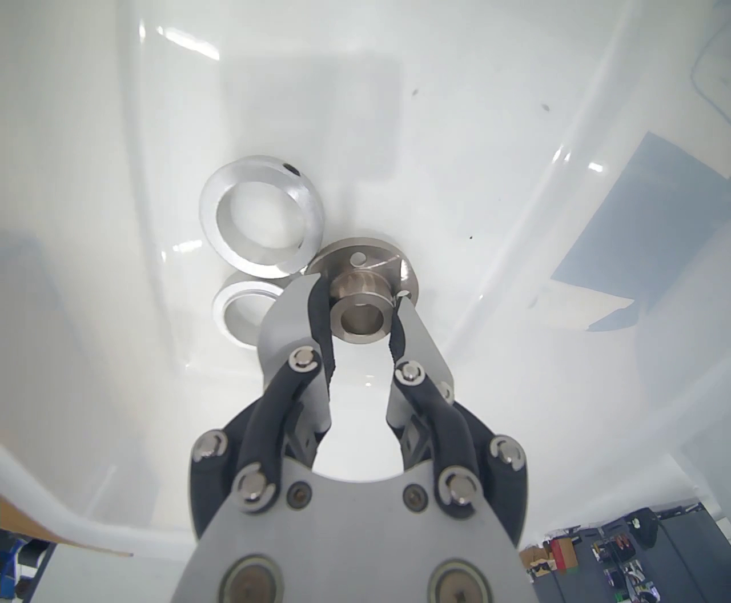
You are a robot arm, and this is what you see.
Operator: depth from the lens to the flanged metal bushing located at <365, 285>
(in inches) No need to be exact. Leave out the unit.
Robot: 5
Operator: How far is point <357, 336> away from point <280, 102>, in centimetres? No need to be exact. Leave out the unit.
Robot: 10
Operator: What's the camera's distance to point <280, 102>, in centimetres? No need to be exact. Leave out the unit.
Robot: 10
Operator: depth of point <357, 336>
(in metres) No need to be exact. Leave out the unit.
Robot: 0.14
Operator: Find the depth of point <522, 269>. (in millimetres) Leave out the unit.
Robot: 146
